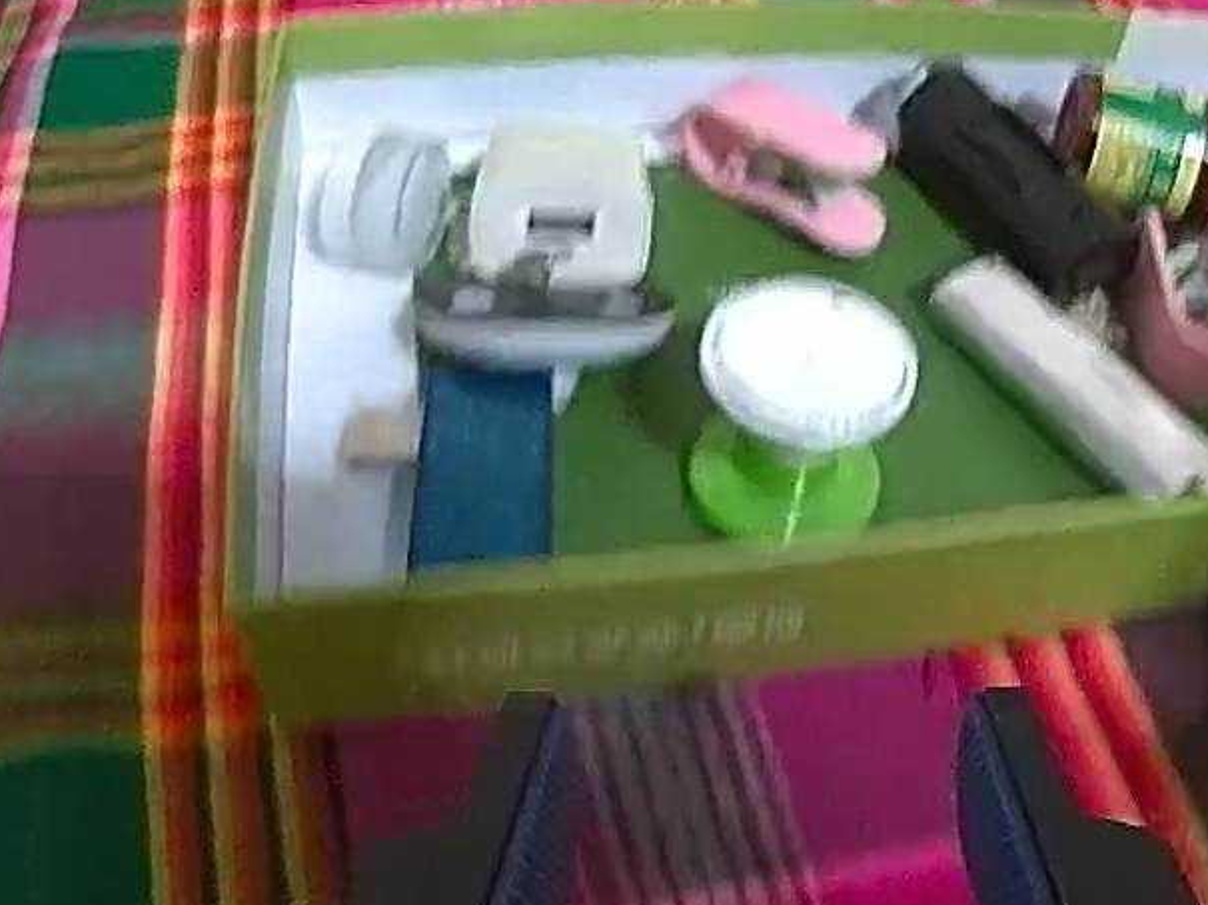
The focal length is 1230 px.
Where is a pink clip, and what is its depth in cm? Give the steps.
Location: (775, 152)
Opposite edges: (692, 108), (885, 210)
Size in pixels = sqrt((885 - 692)^2 + (210 - 108)^2) = 218 px
Physical size ≈ 4.7 cm
Distance from the camera = focal length * physical size / size in pixels = 1230 * 4.7 / 218 = 26.5 cm
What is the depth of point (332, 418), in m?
0.21
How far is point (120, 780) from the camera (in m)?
0.16
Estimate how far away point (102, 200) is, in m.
0.24
